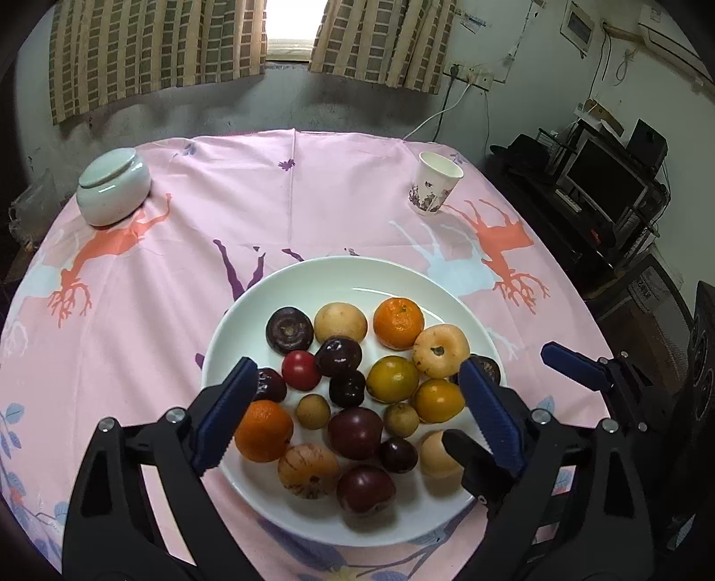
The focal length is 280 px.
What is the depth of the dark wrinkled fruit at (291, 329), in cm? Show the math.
Actual size ~ 4.0 cm
Edge pixels: (266, 334), (312, 325)
Size in the image = sqrt((312 - 266)**2 + (334 - 325)**2) = 47 px
Distance = focal length * actual size / size in the image = 280 * 4.0 / 47 = 23.8 cm
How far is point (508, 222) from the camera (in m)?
0.429
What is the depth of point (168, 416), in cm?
6.4
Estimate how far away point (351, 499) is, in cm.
13.5
